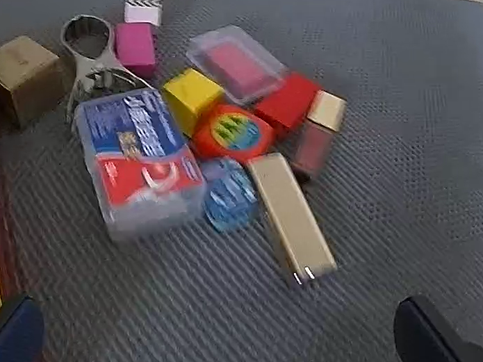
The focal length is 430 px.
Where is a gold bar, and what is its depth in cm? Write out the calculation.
Position in the image: (295, 221)
Endpoints: (259, 157), (317, 277)
Size in pixels = √((317 − 259)² + (277 − 157)²) = 133 px
Real size ≈ 7.9 cm
Distance = focal length × real size / size in pixels = 430 × 7.9 / 133 = 25.5 cm
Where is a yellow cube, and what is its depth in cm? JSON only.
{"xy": [192, 94], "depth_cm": 26.9}
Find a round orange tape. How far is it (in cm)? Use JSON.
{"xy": [232, 131], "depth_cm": 26.7}
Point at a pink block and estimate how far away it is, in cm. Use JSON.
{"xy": [135, 46], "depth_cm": 32.0}
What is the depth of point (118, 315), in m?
0.211
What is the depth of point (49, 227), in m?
0.236
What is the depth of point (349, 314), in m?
0.228
